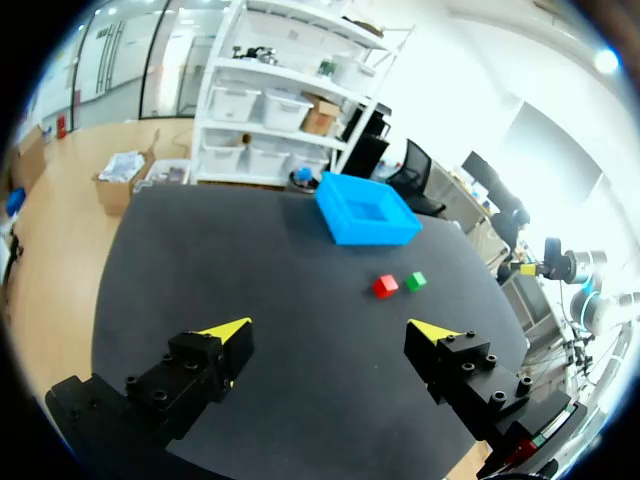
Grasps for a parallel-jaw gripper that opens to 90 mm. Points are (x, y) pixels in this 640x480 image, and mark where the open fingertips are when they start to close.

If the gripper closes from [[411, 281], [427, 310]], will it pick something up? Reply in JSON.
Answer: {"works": false, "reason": "finger_hits_object"}

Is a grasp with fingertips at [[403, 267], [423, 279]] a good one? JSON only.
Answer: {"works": false, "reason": "misses"}

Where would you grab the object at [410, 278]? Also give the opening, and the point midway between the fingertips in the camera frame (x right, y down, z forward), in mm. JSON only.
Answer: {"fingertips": [[402, 276], [423, 289]], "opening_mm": 62, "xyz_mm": [185, 85, 433]}

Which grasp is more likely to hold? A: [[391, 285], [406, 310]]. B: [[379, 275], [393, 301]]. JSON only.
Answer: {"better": "B", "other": "slips"}

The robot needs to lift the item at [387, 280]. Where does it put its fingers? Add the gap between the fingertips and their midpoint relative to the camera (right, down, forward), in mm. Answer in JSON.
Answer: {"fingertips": [[365, 278], [400, 297]], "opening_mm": 83, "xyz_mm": [102, 82, 382]}

